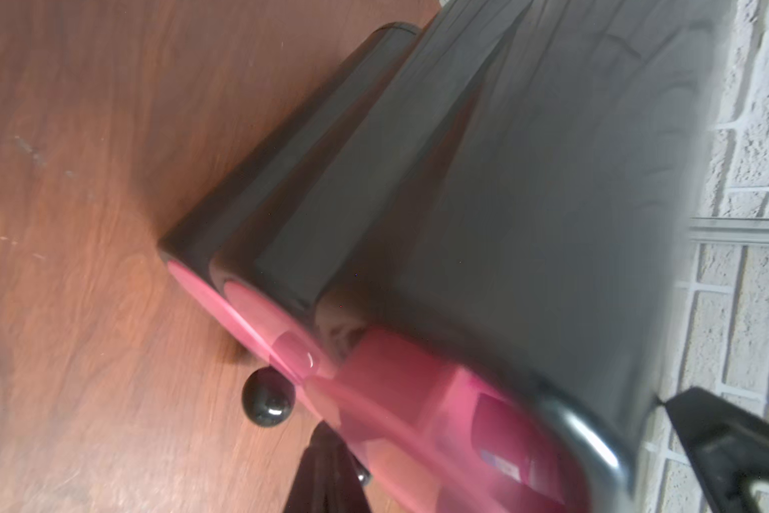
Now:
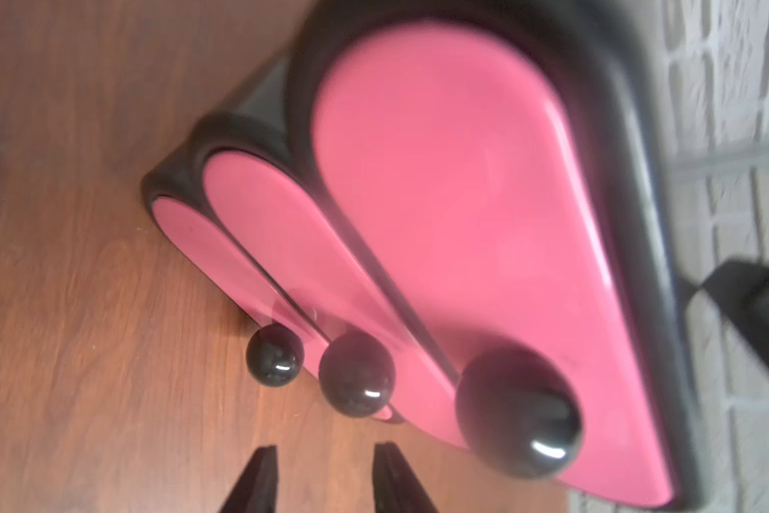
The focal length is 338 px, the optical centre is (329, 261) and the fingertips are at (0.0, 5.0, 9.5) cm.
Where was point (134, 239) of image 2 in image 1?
[151, 255]
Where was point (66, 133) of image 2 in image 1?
[99, 145]
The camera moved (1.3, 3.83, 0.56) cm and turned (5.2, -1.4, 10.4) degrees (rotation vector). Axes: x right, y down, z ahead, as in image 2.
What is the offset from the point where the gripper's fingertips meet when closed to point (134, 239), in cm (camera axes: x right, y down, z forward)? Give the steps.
Same point in image 1: (151, 255)
Lens distortion: small
With the camera's turn undone = (151, 255) rotated by (-5.2, 1.4, -10.4) degrees = (165, 317)
Parallax in y = 317 - 239 = 78 px
Pixels from centre = 317 - 261 = 56 px
Depth = (focal length * move down - pixels from centre * move ahead) / parallax = (338 * 3.83 - 56 * 0.56) / 78 = (1294.54 - 31.36) / 78 = 1263.18 / 78 = 16.2 cm
Right of the camera = (x - centre x) * depth / focal length = (134 - 329) * 16.2 / 338 = -9.3 cm
Down from the camera = (y - centre y) * depth / focal length = (239 - 261) * 16.2 / 338 = -1.1 cm
From the fingertips = (right, down, depth) - fingertips = (-9.3, -1.1, 16.2) - (0.0, 5.0, 9.5) = (-9.3, -6.1, 6.7) cm
Between the fingers? no
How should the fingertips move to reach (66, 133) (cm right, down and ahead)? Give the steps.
Same point in image 1: (99, 145)
Lens distortion: small
With the camera's turn undone = (99, 145) rotated by (-5.2, 1.4, -10.4) degrees = (102, 220)
Parallax in y = 220 - 133 = 87 px
Pixels from centre = 220 - 261 = -41 px
Depth = (focal length * move down - pixels from centre * move ahead) / parallax = (338 * 3.83 - (-41) * 0.56) / 87 = (1294.54 - (-22.96)) / 87 = 1317.5 / 87 = 15.1 cm
Right of the camera: about -11.8 cm
Down from the camera: about -5.4 cm
From the fingertips = (right, down, depth) - fingertips = (-11.8, -5.4, 15.1) - (0.0, 5.0, 9.5) = (-11.8, -10.4, 5.6) cm
Between the fingers? no
